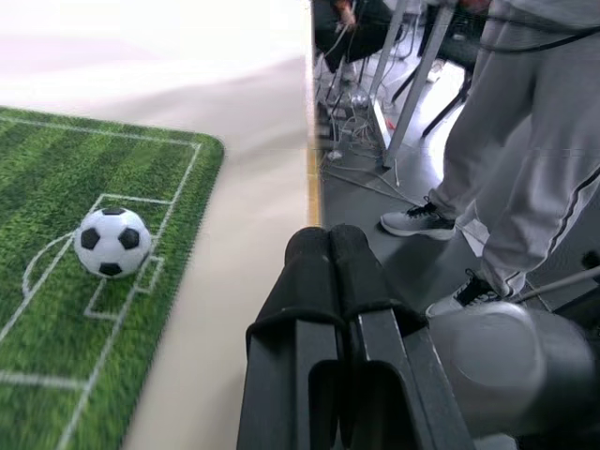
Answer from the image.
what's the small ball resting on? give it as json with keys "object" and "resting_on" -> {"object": "ball", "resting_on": "green mat printed like a soccer field"}
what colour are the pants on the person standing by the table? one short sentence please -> the pants are grey.
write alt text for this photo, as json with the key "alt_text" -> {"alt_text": "a black gripper at the edge of a pale table with a toy soccer pitch mat and ball on it, while a person in sneakers stands on the grey floor nearby"}
As seen in the photo, which lies farther from the camera: the point at (573, 66) or the ball at (111, 242)? Tell me briefly. -> It would be the point at (573, 66).
